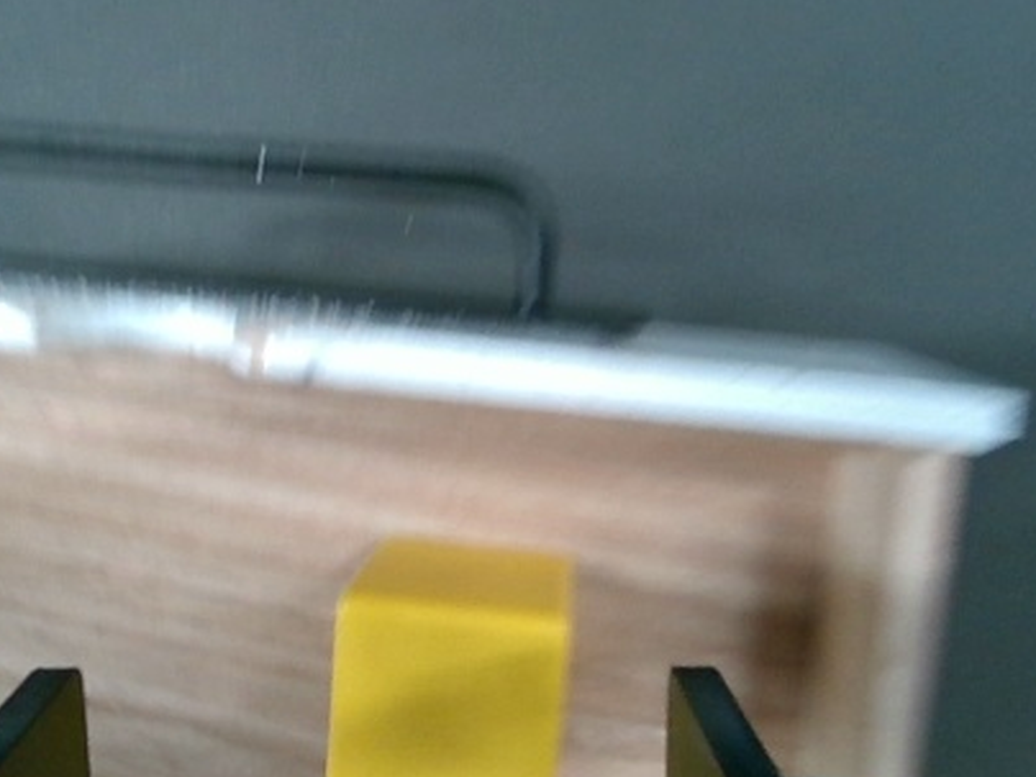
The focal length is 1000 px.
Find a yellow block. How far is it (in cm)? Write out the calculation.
Position in the image: (450, 688)
Opposite edges: (332, 672), (564, 697)
Apparent span = √((564 − 332)² + (697 − 672)²) = 233 px
Real span ≈ 4.6 cm
Depth = focal length × real span / apparent span = 1000 × 4.6 / 233 = 19.7 cm
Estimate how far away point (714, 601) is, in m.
0.247
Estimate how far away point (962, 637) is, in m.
0.357
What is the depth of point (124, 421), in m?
0.259
